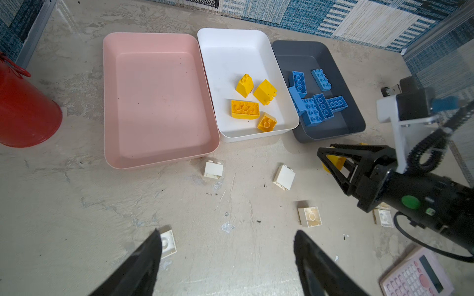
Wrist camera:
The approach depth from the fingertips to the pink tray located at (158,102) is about 28.4 cm.
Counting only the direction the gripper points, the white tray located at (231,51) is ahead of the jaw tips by 43.5 cm.
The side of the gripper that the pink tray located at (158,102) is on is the left.
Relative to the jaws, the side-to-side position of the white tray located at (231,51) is 1.6 cm right.
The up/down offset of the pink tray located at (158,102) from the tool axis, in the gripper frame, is 0.3 cm up.
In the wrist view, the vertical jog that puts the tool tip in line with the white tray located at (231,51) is 9.4 cm up.
